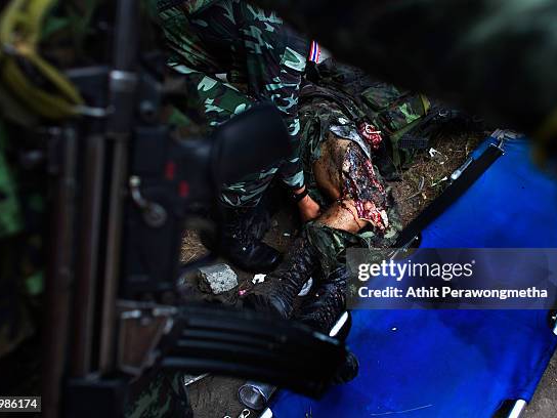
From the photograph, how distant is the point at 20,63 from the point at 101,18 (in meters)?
0.19

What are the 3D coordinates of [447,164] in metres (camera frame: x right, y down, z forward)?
(0.98, -0.26, 3.13)

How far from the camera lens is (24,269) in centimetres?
106

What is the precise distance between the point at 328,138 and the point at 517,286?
112 centimetres

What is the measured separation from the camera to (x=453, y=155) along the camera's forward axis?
125 inches

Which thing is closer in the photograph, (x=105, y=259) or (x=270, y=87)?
(x=105, y=259)

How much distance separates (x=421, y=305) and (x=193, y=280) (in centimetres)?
107

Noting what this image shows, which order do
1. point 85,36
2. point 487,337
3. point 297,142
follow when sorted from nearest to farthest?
1. point 85,36
2. point 487,337
3. point 297,142

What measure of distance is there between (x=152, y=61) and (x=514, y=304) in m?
1.92

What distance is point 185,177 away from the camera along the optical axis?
111 centimetres

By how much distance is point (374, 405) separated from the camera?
2069 millimetres

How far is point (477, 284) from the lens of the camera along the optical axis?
2.39m

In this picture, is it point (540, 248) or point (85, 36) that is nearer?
point (85, 36)

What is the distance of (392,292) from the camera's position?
242 centimetres

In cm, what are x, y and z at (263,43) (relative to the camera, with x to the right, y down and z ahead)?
(-6, -72, 237)

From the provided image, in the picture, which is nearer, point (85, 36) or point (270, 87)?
point (85, 36)

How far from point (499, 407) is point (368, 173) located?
3.90 ft

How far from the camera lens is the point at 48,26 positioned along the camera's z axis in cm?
95

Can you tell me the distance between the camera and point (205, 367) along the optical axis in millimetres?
1312

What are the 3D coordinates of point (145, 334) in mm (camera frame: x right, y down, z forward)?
(-272, 257, 1121)

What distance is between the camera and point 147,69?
3.46ft

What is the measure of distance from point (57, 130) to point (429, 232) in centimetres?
201

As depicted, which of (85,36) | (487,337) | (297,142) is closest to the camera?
(85,36)
